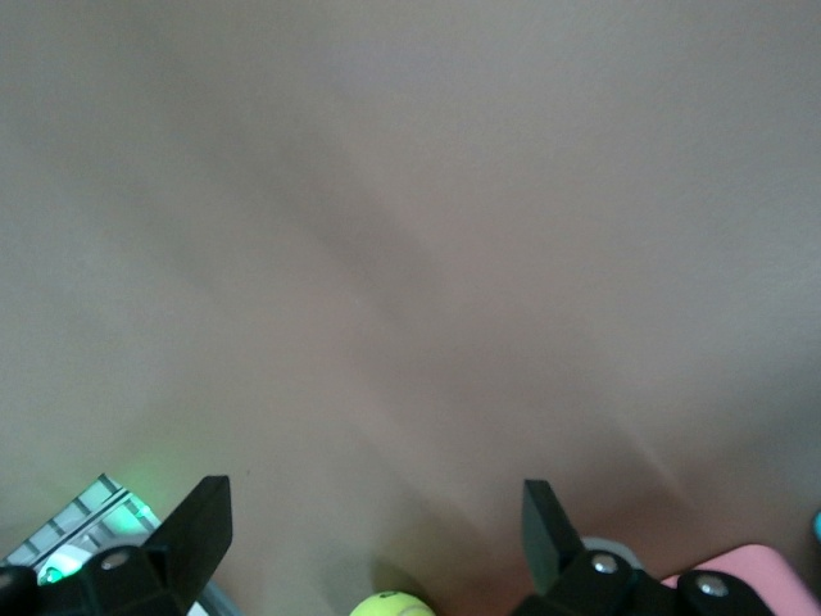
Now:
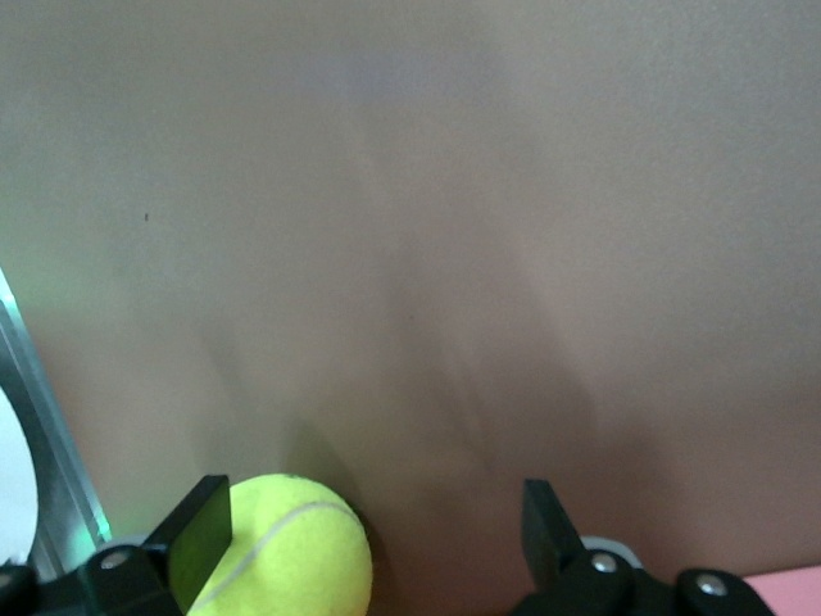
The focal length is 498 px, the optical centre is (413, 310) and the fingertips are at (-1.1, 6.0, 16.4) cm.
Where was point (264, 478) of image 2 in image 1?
[368, 600]
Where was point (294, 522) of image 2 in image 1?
out of view
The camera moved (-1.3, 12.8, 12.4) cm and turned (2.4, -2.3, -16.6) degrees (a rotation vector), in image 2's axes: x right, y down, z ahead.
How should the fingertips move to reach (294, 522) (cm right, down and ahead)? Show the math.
Same point in image 1: out of view, so can't triangulate
Depth by eye ≈ 15.1 cm
Right of the camera = (x - centre x) * depth / focal length = (294 - 413) * 15.1 / 498 = -3.6 cm
Down from the camera = (y - centre y) * depth / focal length = (522 - 310) * 15.1 / 498 = 6.4 cm
From the fingertips = (right, down, depth) - fingertips = (-3.6, 6.4, 15.1) - (-1.1, 6.0, 16.4) = (-2.5, 0.4, -1.3) cm
Between the fingers? maybe
